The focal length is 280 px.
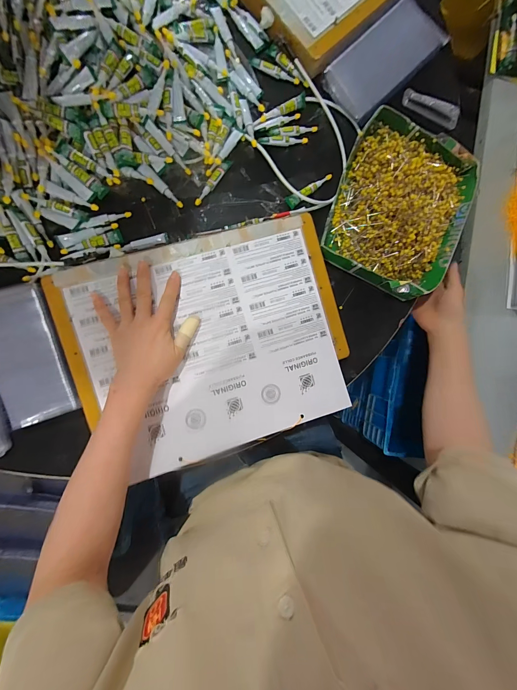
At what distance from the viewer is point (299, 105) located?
45.3 cm

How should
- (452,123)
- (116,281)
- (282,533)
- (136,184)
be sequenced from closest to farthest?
(282,533) → (116,281) → (136,184) → (452,123)

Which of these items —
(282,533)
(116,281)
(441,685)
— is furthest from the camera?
(116,281)

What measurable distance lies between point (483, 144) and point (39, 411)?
2.769ft

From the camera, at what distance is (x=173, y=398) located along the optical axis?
0.393 m

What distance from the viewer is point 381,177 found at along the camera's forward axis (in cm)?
44.1

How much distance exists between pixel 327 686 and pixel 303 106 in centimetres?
63.5

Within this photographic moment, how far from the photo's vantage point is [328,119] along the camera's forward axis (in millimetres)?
465

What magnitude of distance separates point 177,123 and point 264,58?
0.621 ft

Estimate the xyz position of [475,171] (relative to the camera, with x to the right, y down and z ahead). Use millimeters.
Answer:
(359, -286, 470)

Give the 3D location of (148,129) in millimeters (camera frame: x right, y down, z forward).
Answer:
(-155, -303, 400)

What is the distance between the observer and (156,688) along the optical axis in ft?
0.533

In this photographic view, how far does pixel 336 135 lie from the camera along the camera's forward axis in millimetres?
466

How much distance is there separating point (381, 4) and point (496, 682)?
764 mm

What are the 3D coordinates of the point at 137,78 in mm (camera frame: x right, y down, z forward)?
(-168, -368, 393)

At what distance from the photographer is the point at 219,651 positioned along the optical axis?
0.166 m

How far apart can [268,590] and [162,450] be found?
0.789ft

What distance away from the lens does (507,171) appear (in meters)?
0.511

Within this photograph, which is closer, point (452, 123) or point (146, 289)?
point (146, 289)

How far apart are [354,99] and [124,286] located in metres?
0.466

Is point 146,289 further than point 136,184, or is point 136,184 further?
point 136,184

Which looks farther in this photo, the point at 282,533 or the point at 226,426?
the point at 226,426

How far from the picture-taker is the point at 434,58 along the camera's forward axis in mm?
479
